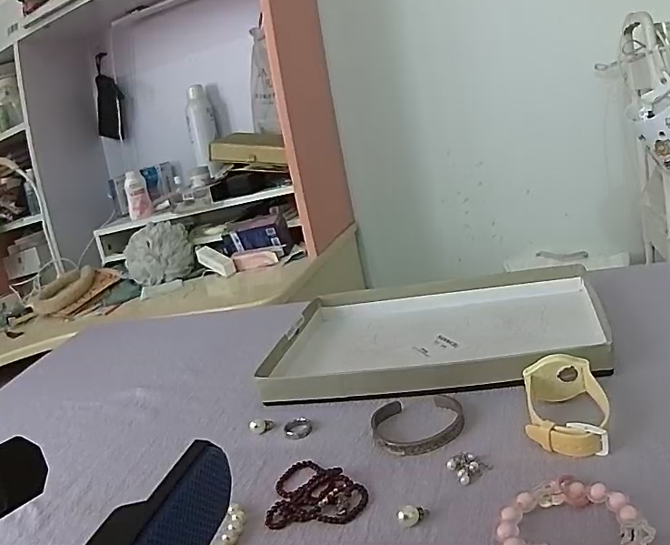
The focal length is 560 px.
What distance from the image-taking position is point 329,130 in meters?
1.080

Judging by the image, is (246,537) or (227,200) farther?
(227,200)

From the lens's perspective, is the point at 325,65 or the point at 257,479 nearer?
the point at 257,479

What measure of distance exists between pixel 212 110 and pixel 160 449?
34.55 inches

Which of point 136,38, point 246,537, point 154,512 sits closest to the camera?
point 154,512

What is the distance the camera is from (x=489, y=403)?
40.0 centimetres

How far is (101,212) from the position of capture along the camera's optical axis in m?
1.270

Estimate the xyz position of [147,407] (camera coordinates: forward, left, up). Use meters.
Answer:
(0.530, 0.192, -0.130)

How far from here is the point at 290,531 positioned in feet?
1.049

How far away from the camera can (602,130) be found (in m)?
0.971

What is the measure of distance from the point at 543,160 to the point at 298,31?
0.530 metres

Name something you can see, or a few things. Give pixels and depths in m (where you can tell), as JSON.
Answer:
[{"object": "shallow grey tray", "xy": [375, 387], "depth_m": 0.443}, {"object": "yellow watch", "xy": [565, 402], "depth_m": 0.371}, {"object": "silver cuff", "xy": [420, 423], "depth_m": 0.400}, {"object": "dark red bead strand", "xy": [317, 496]}]

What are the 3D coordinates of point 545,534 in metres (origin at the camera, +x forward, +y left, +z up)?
(0.263, -0.107, -0.142)

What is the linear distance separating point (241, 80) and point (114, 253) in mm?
451

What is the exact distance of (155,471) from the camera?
1.367 feet

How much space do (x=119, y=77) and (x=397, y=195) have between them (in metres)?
0.723

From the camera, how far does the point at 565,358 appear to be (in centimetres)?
36.0

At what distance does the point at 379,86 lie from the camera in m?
1.078
